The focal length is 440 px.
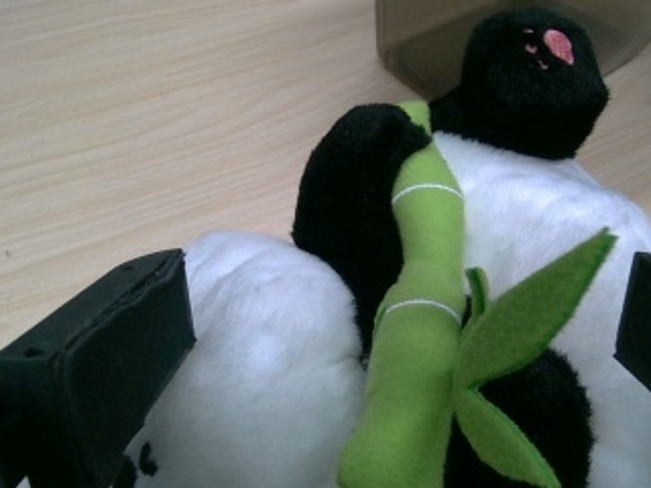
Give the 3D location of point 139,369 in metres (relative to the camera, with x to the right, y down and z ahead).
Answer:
(-0.030, 0.020, 0.074)

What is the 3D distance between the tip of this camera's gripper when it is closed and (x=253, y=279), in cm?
3.8

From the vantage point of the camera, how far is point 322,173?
0.135m

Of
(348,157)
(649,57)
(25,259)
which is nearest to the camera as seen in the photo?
(348,157)

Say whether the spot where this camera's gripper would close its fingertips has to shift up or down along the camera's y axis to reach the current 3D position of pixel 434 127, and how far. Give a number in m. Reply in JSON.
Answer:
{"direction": "up", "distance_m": 0.047}

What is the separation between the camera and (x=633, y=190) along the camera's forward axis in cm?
25.1

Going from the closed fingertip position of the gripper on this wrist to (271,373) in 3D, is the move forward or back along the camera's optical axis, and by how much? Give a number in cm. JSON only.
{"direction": "back", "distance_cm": 1.9}

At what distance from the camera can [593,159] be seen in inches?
10.48

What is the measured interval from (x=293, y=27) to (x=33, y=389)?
365 millimetres

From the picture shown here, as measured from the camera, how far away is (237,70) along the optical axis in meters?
0.334

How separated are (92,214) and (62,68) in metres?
0.155

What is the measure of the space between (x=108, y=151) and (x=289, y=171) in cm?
11.7

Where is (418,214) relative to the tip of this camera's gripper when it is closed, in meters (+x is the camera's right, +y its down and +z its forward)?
(0.005, -0.015, 0.004)

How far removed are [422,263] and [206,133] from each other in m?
0.228

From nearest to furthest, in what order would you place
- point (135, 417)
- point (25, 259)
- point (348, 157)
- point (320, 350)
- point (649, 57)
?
point (135, 417) → point (320, 350) → point (348, 157) → point (25, 259) → point (649, 57)

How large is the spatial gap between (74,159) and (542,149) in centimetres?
27.3

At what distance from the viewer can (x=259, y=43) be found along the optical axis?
13.93 inches

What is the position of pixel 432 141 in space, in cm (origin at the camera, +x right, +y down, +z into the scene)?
(3.3, -3.2, 13.3)

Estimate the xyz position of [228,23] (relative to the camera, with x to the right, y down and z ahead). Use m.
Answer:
(-0.079, -0.183, 0.372)

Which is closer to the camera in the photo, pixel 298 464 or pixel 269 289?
pixel 298 464

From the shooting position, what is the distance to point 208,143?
290mm

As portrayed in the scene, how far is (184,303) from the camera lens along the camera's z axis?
0.088 m

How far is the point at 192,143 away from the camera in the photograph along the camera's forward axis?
0.955 ft

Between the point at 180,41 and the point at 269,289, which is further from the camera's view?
the point at 180,41

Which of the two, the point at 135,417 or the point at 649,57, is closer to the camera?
the point at 135,417

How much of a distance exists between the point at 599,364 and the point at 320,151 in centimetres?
9.6

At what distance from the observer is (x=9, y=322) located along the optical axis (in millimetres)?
227
